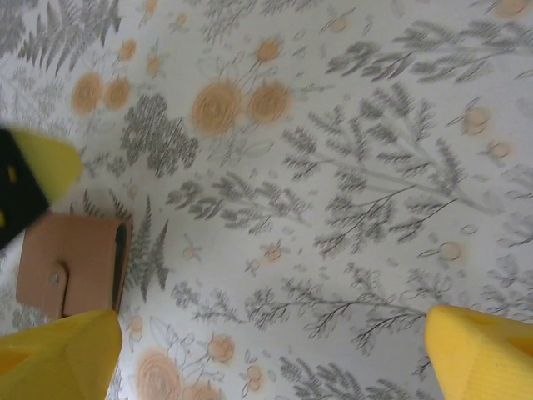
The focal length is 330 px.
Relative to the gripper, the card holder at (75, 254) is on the left.
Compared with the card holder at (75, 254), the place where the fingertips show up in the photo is lower.
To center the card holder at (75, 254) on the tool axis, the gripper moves 149 millimeters left and 71 millimeters down.
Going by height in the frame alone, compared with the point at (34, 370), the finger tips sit higher.
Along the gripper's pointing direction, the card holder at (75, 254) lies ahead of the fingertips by 139 millimeters.
